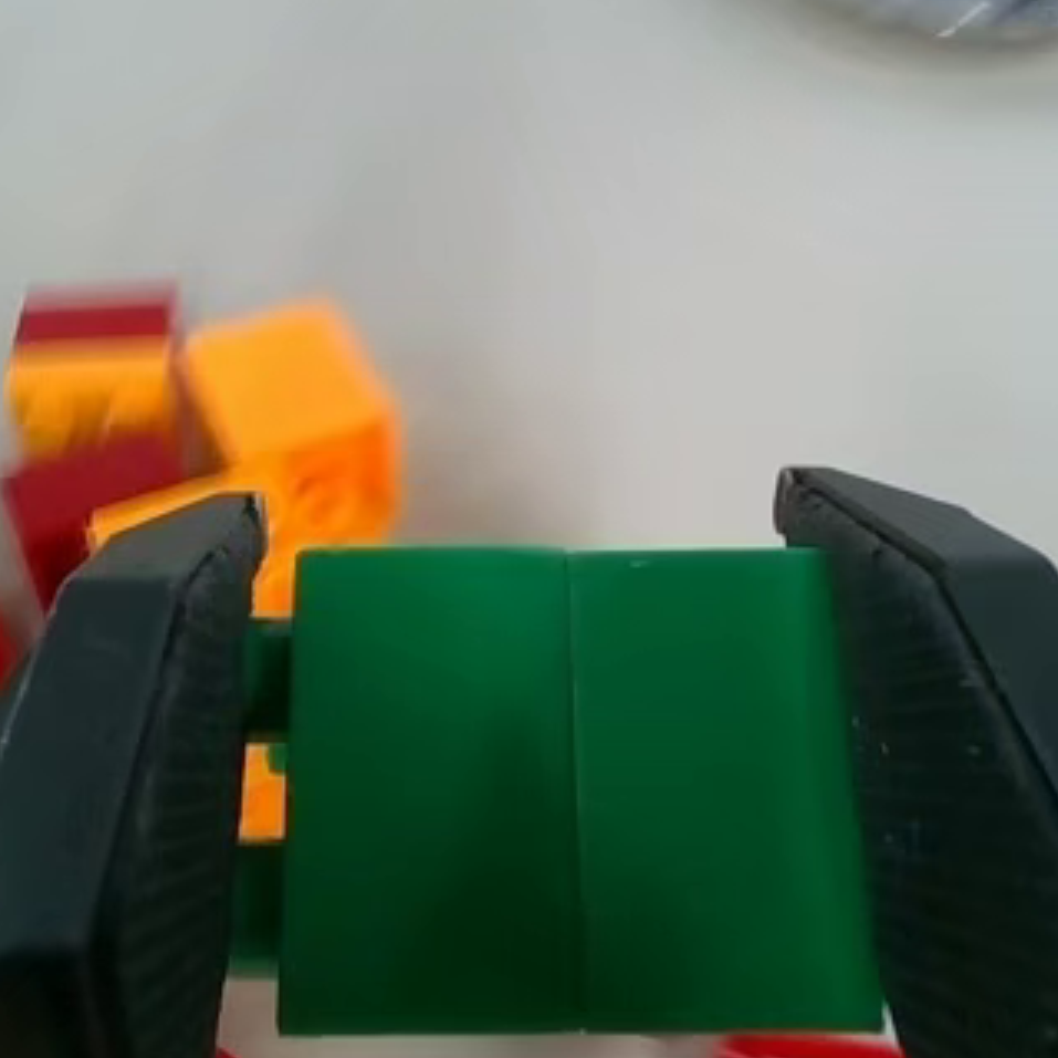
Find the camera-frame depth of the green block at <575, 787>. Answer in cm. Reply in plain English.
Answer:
The distance between the lens and the green block at <575, 787> is 9 cm.
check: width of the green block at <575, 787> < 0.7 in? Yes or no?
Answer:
No.
